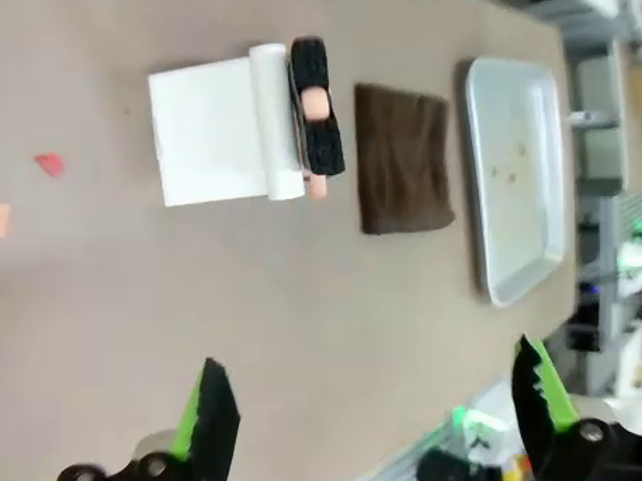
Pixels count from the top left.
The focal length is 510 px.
sensor-to-pixel <151, 84> distance:
36.4 centimetres
pixel <252, 340> observed depth:
44.5 centimetres
farther of pixel <454, 431> and pixel <256, 407>:
Pixel <454, 431>
estimated depth of pixel <2, 356>:
29.9 centimetres
